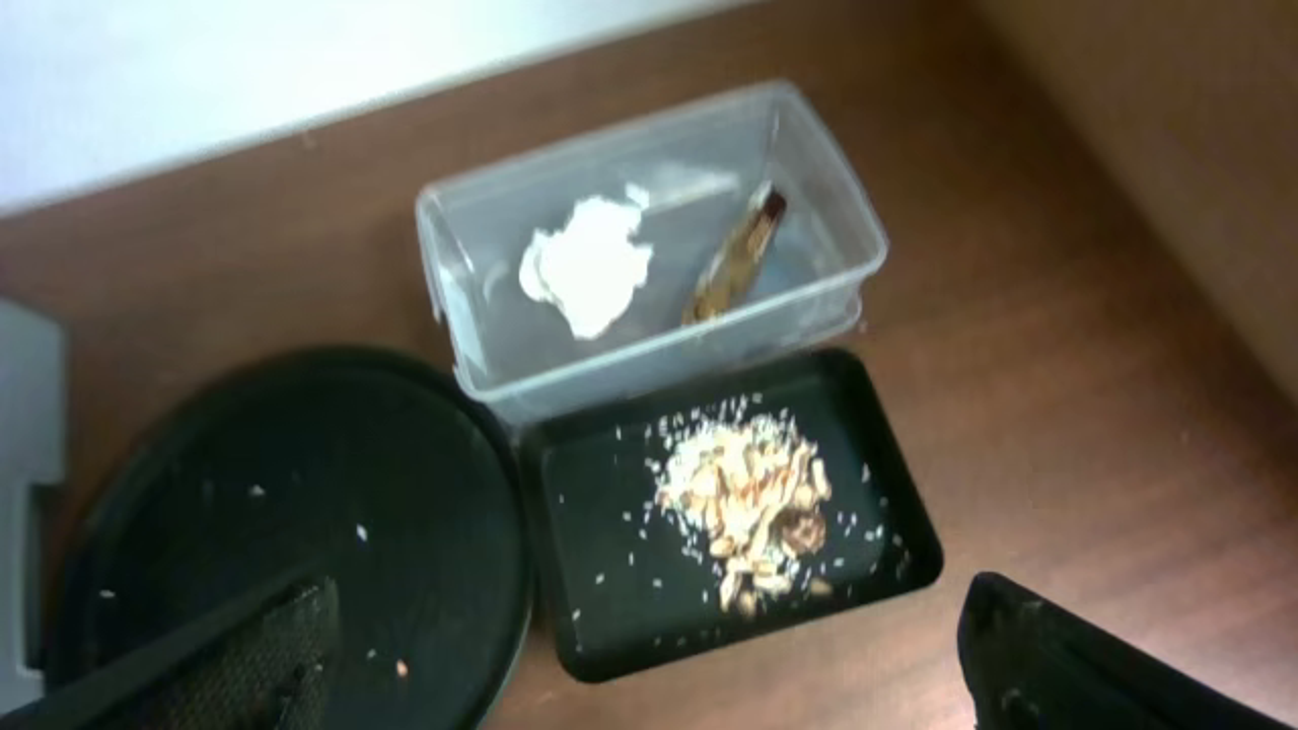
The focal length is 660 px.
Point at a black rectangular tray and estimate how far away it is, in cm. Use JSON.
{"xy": [652, 619], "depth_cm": 47.3}
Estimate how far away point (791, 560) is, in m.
0.48
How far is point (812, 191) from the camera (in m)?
0.57
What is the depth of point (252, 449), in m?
0.54
